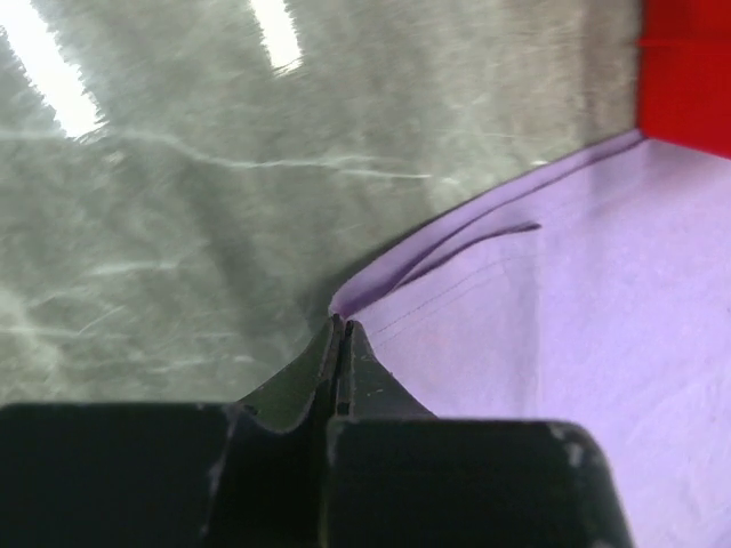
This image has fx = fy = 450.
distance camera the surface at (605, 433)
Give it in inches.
11.8
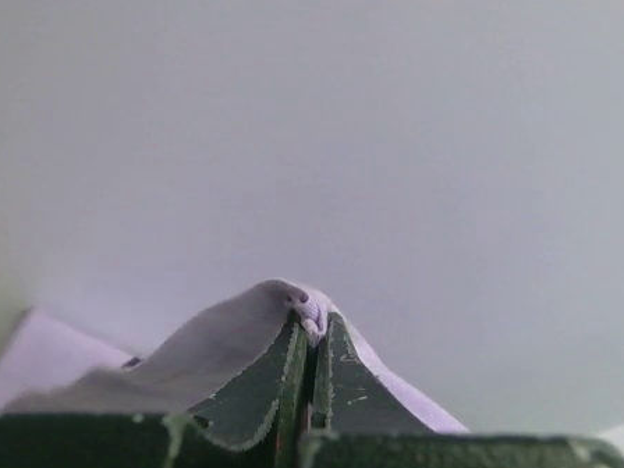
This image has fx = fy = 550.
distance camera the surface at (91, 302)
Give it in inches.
17.6
